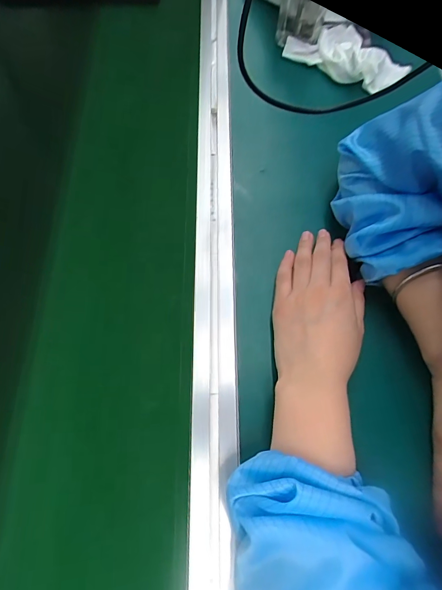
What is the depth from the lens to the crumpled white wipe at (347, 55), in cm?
47.9
